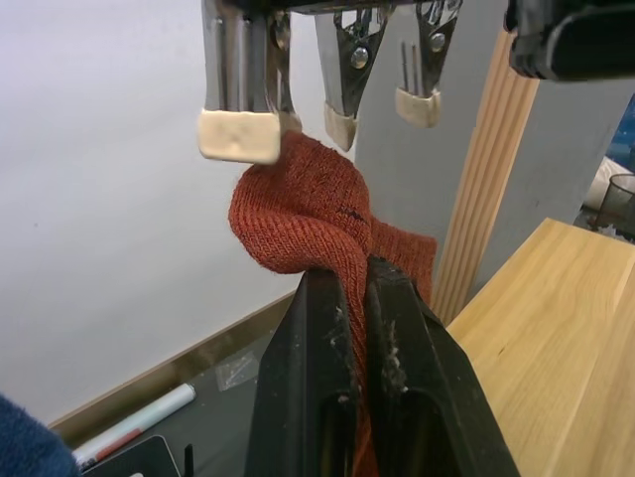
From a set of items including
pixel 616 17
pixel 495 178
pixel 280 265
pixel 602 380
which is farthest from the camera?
pixel 495 178

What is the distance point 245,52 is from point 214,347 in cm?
100.8

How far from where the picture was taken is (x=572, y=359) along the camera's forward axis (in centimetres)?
29.4

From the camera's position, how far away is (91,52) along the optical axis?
55.9cm

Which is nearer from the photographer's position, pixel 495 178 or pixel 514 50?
pixel 514 50

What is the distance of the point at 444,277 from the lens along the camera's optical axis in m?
0.472

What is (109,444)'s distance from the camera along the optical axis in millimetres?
824

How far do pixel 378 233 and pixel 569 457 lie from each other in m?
0.224

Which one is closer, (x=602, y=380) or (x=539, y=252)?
(x=602, y=380)

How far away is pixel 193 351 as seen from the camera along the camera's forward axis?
0.961m

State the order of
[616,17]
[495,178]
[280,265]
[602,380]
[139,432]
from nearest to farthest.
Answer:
1. [616,17]
2. [280,265]
3. [602,380]
4. [495,178]
5. [139,432]

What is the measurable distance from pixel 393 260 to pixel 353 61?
8.8 centimetres

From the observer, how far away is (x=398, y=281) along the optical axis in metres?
0.077

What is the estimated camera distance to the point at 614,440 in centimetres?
23.8

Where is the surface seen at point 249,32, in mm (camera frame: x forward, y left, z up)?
(86, 14, 44)

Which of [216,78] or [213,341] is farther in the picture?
[213,341]

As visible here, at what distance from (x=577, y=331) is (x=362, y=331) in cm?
32.6

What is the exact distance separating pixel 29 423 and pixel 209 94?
0.126 m

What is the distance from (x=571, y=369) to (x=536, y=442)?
0.078 metres

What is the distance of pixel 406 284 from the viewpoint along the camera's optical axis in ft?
0.248

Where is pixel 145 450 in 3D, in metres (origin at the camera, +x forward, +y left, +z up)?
(0.812, 0.355, -0.452)

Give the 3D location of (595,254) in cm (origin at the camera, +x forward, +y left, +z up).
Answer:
(41.6, -30.2, -2.2)

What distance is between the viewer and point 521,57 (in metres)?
0.072
